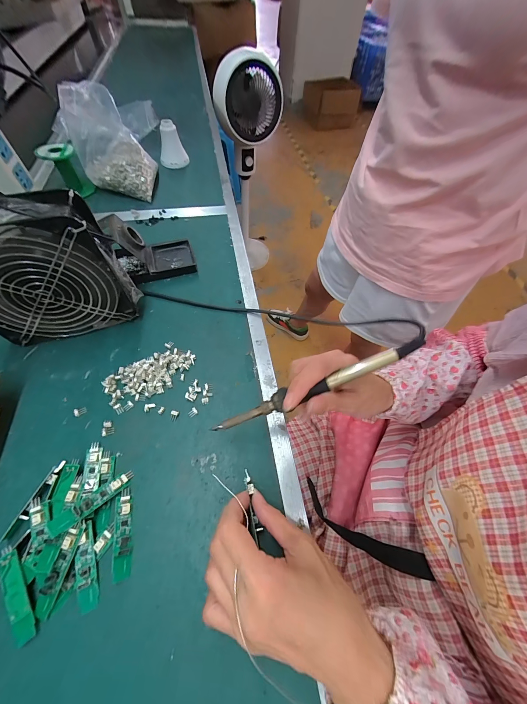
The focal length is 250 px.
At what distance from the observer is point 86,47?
4.271 ft

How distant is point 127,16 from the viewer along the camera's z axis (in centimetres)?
128.5

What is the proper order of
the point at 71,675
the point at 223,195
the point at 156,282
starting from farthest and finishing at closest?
the point at 223,195, the point at 156,282, the point at 71,675

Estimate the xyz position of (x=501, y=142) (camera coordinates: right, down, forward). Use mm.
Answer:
(312, -273, 328)

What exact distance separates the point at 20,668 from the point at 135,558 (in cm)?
8.9

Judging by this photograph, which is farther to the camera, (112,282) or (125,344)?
(125,344)

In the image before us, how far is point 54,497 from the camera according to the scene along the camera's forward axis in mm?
232

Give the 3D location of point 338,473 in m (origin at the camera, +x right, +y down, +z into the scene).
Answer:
(0.112, 0.180, 0.373)

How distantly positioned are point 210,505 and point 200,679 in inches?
4.32

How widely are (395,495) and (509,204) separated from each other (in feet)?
1.436

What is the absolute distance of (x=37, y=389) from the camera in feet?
0.970

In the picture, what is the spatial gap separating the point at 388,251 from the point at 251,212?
1.184 m

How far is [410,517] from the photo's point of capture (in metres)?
0.297

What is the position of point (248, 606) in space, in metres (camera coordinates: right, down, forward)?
(-0.009, 0.162, 0.160)

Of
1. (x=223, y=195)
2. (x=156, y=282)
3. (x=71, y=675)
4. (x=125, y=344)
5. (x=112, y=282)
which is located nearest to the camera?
(x=71, y=675)

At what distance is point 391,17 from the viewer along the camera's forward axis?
349mm

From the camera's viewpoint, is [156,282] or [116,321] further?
[156,282]

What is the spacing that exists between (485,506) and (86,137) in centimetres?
76.9

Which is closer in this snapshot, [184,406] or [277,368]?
[184,406]

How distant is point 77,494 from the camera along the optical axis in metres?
0.229

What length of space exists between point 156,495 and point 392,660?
21.2 centimetres

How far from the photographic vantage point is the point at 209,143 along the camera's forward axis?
63.3 centimetres

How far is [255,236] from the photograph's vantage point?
62.87 inches
